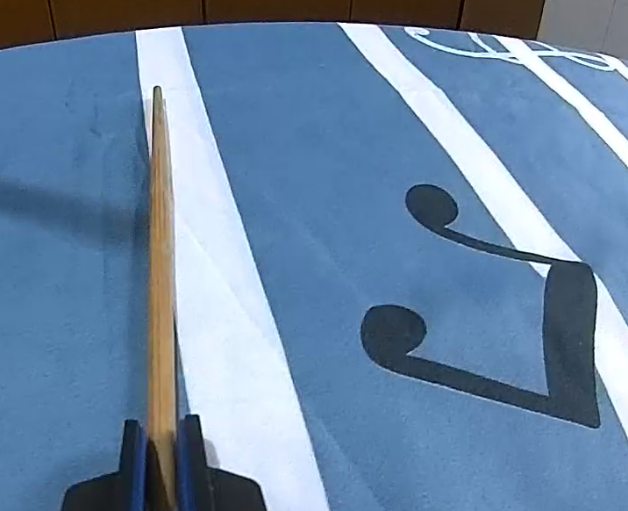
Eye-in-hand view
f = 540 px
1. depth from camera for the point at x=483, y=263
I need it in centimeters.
Its depth is about 19.2 cm.
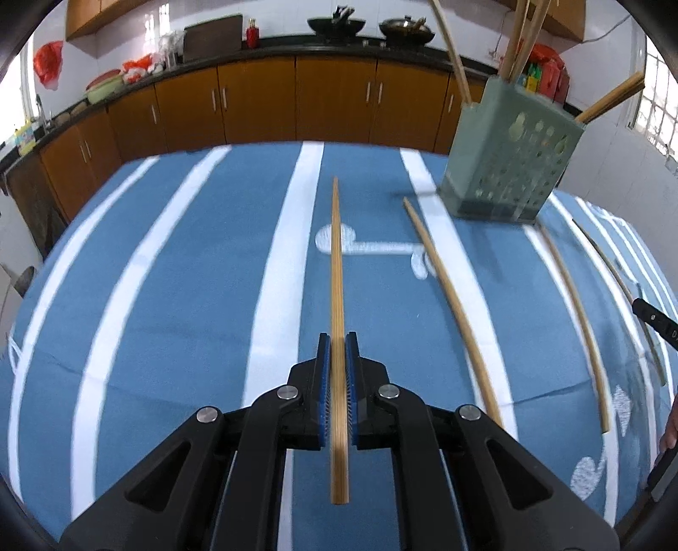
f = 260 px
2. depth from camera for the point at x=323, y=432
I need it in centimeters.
Its depth is about 6.2 cm.
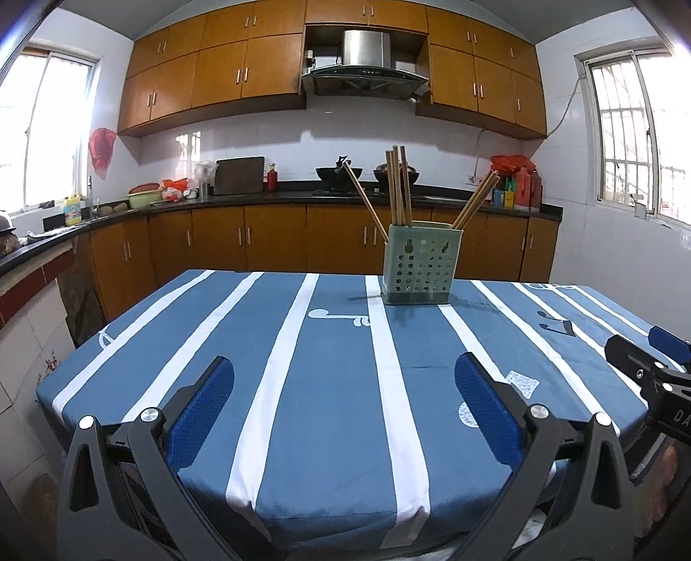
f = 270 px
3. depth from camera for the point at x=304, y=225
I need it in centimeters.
Its depth is about 156.3 cm.
